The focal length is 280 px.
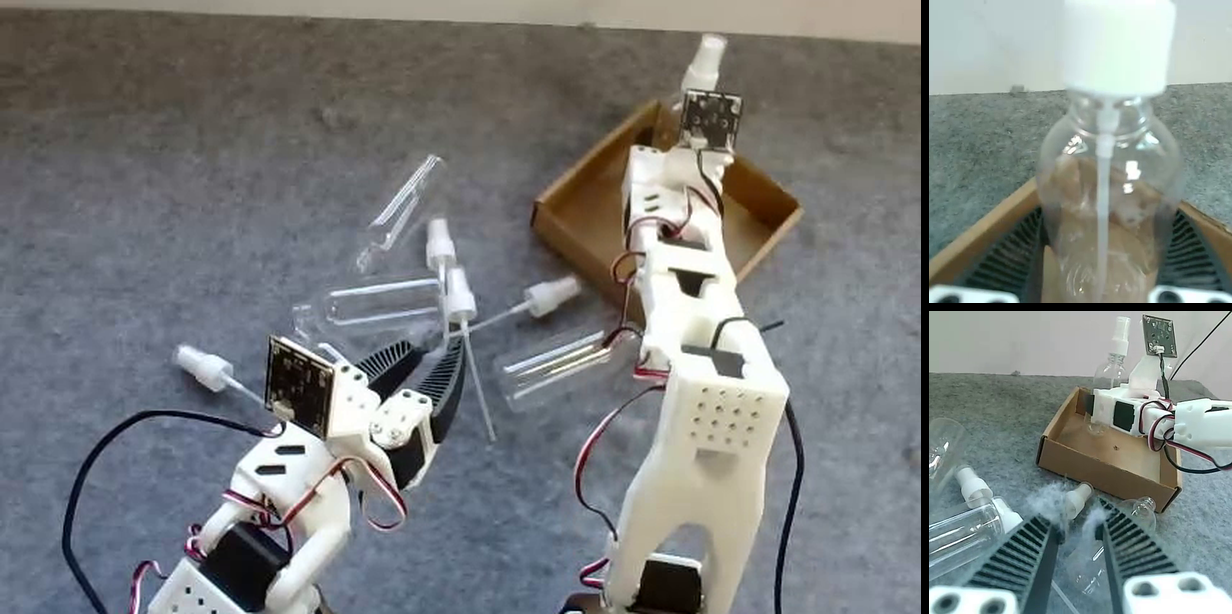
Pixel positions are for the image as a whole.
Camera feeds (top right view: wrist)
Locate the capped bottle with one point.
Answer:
(1110, 189)

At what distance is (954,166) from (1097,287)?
136 mm

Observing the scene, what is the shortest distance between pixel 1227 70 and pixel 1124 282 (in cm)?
23.5

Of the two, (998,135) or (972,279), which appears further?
(998,135)

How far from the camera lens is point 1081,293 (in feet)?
0.39

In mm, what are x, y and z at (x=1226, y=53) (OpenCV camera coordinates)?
(133, -90, 256)

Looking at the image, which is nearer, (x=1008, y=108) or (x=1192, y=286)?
(x=1192, y=286)

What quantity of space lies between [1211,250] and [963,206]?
0.14 metres

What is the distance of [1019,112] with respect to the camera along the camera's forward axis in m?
0.24

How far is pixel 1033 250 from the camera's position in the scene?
3.86 inches

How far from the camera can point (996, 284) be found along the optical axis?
82 mm

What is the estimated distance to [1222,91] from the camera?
26.2 centimetres

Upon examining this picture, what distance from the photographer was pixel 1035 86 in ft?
0.88

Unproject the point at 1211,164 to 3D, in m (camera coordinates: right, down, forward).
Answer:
(0.093, 0.010, 0.198)

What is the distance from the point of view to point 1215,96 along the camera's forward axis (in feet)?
0.84

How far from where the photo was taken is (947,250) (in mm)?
116

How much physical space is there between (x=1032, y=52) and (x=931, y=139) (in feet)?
0.35

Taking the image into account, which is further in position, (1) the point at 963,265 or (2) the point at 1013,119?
(2) the point at 1013,119
